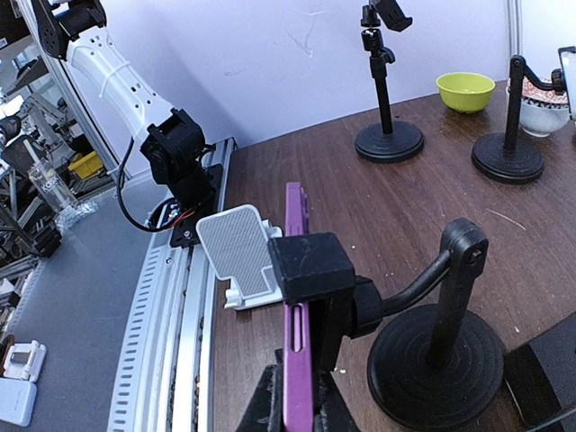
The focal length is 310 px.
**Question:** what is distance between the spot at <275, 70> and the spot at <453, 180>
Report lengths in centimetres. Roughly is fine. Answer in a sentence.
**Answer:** The straight-line distance between the spot at <275, 70> and the spot at <453, 180> is 41 cm.

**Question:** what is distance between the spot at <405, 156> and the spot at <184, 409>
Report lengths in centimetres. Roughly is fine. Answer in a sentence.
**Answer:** The straight-line distance between the spot at <405, 156> and the spot at <184, 409> is 42 cm.

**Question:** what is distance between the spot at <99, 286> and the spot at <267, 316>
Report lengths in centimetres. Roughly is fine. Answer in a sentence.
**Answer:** The straight-line distance between the spot at <99, 286> and the spot at <267, 316> is 30 cm.

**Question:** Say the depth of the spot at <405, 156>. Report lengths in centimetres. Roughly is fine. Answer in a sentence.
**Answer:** From the viewpoint of this photo, the spot at <405, 156> is 42 cm away.

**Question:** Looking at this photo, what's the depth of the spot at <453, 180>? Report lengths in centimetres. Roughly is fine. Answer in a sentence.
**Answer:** The z-distance from the camera to the spot at <453, 180> is 37 cm.

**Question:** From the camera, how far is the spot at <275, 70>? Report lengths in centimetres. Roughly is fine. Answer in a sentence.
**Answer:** The camera is separated from the spot at <275, 70> by 57 cm.

